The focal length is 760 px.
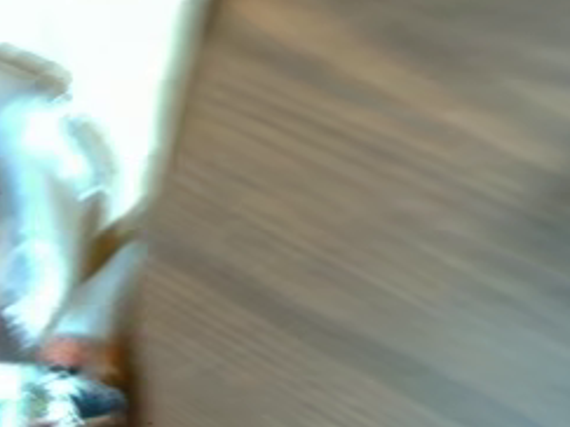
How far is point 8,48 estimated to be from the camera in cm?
17.6

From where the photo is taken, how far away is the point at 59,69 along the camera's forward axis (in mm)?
180

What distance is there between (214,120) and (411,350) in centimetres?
7.2

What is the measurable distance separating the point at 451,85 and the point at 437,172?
0.062 feet

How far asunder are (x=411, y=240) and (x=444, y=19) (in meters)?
0.048

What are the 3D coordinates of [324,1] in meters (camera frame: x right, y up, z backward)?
(0.009, 0.044, -0.159)

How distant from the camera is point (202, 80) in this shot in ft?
0.611

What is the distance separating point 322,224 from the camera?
0.179m

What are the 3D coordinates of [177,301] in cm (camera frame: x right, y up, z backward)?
(-2.8, -2.4, -21.8)

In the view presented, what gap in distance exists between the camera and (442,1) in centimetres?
14.3

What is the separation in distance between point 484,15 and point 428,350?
3.02 inches

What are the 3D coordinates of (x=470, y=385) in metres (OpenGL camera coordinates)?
(0.042, -0.039, -0.168)

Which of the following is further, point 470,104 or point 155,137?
point 155,137

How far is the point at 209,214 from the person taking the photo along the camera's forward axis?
0.200 metres

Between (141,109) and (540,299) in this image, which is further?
(141,109)

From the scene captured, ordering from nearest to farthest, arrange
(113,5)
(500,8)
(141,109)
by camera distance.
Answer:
1. (500,8)
2. (113,5)
3. (141,109)

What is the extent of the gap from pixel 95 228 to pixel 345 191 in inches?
2.88

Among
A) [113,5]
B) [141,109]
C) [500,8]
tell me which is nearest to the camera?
[500,8]

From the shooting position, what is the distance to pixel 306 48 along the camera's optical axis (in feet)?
0.543

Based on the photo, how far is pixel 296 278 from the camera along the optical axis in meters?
0.189

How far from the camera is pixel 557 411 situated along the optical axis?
15.7 centimetres

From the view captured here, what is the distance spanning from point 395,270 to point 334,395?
0.140 feet

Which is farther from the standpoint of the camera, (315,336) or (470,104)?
(315,336)
